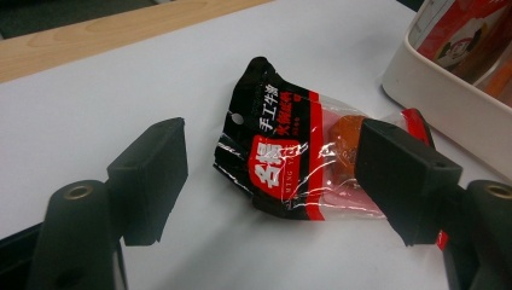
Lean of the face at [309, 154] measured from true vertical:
79°
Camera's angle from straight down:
38°
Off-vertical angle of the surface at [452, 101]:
10°
